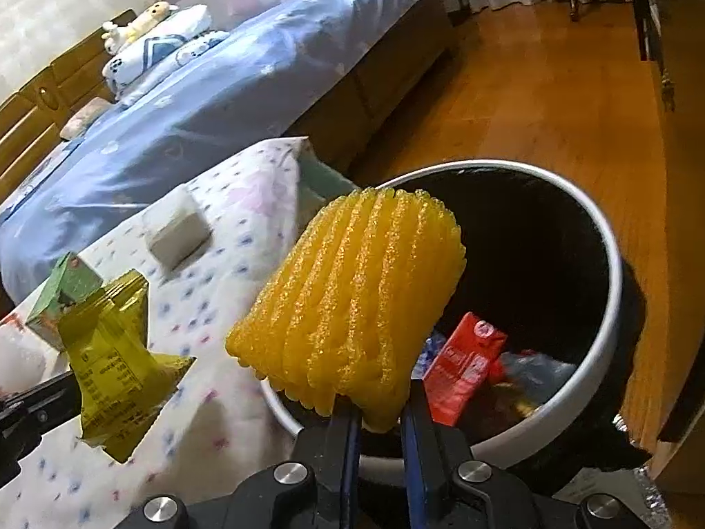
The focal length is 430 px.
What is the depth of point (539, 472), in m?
0.172
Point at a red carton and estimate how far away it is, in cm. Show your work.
Pixel: (464, 367)
Endpoints: (437, 356), (480, 383)
Size in the image = sqrt((480 - 437)^2 + (383 - 356)^2) = 51 px
Actual size ≈ 3.2 cm
Depth = focal length * actual size / size in the image = 430 * 3.2 / 51 = 27.0 cm
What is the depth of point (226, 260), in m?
0.271
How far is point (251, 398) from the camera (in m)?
0.199
